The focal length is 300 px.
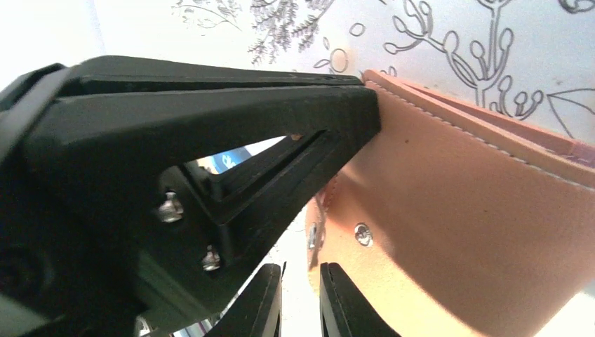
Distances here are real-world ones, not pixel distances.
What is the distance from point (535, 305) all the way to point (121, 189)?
0.317 ft

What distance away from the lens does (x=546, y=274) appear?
6.8 cm

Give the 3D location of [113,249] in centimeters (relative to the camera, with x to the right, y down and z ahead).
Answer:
(-3.8, 1.6, 6.1)

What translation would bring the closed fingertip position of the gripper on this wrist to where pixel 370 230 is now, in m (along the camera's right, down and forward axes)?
(0.023, -0.013, 0.010)

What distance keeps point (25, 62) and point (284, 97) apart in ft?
1.911

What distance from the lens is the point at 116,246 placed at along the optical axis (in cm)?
6.1

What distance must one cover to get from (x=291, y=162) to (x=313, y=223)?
42 mm

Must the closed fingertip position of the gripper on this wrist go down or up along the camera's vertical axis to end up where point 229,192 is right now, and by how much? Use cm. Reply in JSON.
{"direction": "up", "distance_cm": 2.6}

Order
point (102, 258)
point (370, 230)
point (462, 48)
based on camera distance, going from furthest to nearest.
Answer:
point (370, 230) → point (462, 48) → point (102, 258)

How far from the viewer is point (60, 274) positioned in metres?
0.050

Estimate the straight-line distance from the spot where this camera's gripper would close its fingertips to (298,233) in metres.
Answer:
0.083

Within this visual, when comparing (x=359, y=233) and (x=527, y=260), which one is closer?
(x=527, y=260)

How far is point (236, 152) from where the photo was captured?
209 mm

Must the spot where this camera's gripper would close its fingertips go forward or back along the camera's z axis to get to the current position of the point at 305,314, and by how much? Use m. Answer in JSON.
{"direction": "forward", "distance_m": 0.106}

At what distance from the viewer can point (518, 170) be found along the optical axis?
66 mm

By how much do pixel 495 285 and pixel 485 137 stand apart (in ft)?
0.124

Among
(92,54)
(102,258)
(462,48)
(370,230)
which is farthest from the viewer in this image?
(92,54)

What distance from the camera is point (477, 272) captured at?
0.079 m

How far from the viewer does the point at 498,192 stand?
0.070 m

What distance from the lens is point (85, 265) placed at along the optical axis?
57 millimetres

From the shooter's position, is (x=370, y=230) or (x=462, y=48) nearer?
(x=462, y=48)

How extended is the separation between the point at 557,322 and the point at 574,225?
4.0cm

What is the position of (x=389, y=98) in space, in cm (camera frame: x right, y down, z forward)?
(2.7, -2.1, 8.9)

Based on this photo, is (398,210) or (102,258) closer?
(102,258)

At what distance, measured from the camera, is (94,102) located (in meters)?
0.060

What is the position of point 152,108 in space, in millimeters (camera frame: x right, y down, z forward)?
(-29, -13, 60)

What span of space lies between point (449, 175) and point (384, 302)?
2.20 inches
